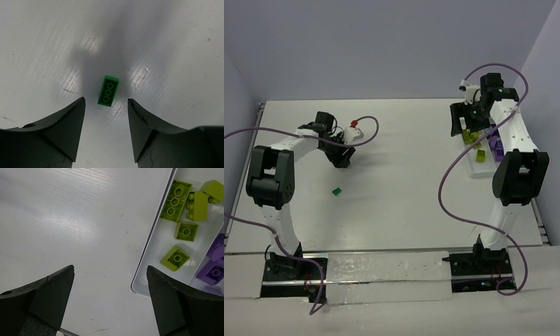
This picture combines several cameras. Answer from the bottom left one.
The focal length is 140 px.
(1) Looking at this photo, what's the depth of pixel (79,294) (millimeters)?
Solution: 375 mm
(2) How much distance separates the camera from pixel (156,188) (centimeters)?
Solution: 24.8 cm
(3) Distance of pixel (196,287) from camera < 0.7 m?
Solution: yes
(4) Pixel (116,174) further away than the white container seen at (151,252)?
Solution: no
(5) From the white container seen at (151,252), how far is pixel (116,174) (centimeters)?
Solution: 16.7 cm
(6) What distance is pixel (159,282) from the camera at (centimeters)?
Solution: 10.6 cm
